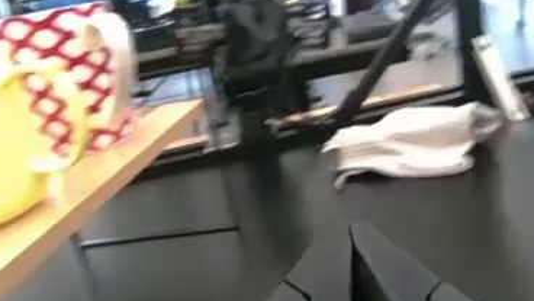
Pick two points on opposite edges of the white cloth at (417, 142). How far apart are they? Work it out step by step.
Actual span ~ 19.7 cm
Edge pixels: (337, 152), (491, 134)
Span in pixels = sqrt((491 - 337)**2 + (152 - 134)**2) = 155 px
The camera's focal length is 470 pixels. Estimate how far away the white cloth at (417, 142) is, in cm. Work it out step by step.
Distance from the camera = focal length * actual span / span in pixels = 470 * 19.7 / 155 = 59.7 cm
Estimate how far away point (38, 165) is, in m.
0.262
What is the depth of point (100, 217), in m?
0.635
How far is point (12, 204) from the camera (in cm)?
25.5
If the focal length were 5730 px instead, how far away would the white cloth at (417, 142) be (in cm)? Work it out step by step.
Distance from the camera = focal length * actual span / span in pixels = 5730 * 19.7 / 155 = 728.3 cm
